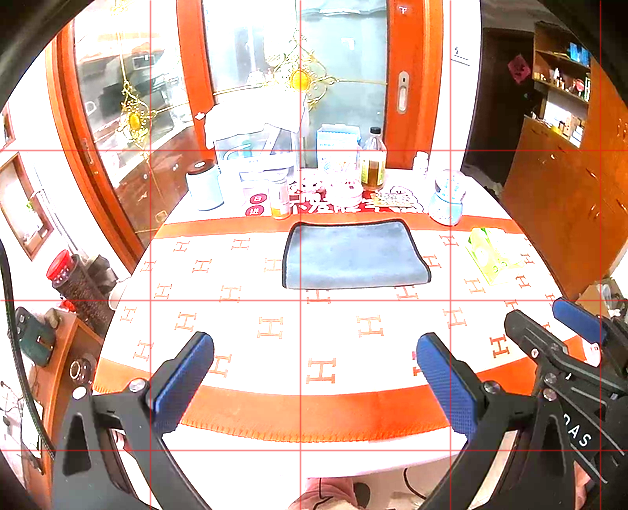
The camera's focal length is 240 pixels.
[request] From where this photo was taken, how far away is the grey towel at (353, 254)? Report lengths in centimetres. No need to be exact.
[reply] 51
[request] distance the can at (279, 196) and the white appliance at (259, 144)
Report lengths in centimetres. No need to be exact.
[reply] 22
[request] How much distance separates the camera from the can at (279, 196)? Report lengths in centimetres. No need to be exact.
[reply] 59
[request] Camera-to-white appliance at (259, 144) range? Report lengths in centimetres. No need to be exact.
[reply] 65
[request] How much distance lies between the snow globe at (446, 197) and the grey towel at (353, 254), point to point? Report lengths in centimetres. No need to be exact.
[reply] 32
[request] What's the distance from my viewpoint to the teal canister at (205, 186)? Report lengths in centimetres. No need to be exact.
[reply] 62
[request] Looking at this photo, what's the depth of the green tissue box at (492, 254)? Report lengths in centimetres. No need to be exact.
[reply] 43
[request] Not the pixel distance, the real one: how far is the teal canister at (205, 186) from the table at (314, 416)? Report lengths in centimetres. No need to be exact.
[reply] 64
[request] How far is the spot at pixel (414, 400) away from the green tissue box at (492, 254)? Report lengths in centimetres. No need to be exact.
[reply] 36
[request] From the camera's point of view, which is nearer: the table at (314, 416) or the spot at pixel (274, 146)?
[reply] table at (314, 416)
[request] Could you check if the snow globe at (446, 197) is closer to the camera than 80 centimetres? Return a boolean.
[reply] true
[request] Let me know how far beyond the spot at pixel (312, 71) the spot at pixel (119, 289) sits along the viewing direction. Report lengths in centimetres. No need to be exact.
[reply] 60
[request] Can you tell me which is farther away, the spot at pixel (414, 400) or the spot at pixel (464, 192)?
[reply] spot at pixel (464, 192)
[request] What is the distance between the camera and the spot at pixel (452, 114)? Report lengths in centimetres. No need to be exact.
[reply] 66
